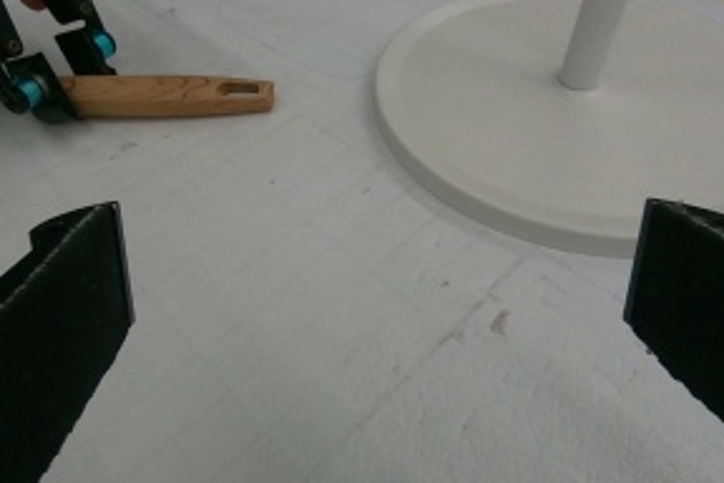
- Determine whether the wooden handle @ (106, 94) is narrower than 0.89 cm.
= No.
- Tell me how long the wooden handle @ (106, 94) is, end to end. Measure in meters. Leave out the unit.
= 0.108
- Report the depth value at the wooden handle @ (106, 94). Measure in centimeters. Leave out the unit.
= 29.0
